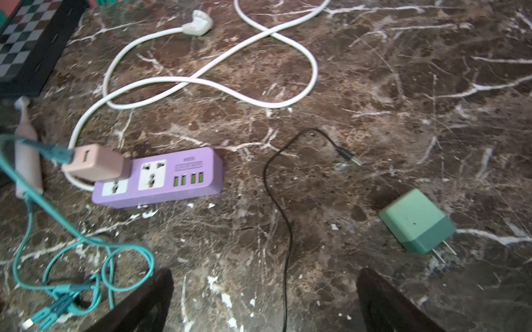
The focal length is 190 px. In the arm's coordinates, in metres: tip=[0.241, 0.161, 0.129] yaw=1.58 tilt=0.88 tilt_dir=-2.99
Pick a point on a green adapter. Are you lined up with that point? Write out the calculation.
Green adapter: at (414, 219)
Where the gripper would land if lowered straight down: (282, 266)
Error right in the image ≈ 0.127 m
Error up in the image ≈ 0.040 m
Image right, in the arm's axes = (cos(yaw), sin(yaw)) = (cos(1.58), sin(1.58)) = (-0.009, 1.000)
Image up, in the arm's axes = (-sin(yaw), cos(yaw)) = (-1.000, -0.009)
Move = error right × image right + error up × image up = 0.127 × (-0.009, 1.000) + 0.040 × (-1.000, -0.009) = (-0.041, 0.127) m
New position = tip + move = (0.241, 0.161) + (-0.041, 0.127) = (0.200, 0.288) m
Length of the move = √((-0.041)² + 0.127²) = 0.133 m
Lined up (within 0.02 m)? 0.133 ≥ 0.02, so no
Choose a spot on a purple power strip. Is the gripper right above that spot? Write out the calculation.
Purple power strip: at (183, 174)
Where the gripper would land if lowered straight down: (282, 266)
Error right in the image ≈ -0.112 m
Error up in the image ≈ 0.092 m
Image right, in the arm's axes = (cos(yaw), sin(yaw)) = (cos(1.58), sin(1.58)) = (-0.009, 1.000)
Image up, in the arm's axes = (-sin(yaw), cos(yaw)) = (-1.000, -0.009)
Move = error right × image right + error up × image up = -0.112 × (-0.009, 1.000) + 0.092 × (-1.000, -0.009) = (-0.091, -0.113) m
New position = tip + move = (0.241, 0.161) + (-0.091, -0.113) = (0.150, 0.048) m
Length of the move = √((-0.091)² + (-0.113)²) = 0.145 m
Lined up (within 0.02 m)? 0.145 ≥ 0.02, so no
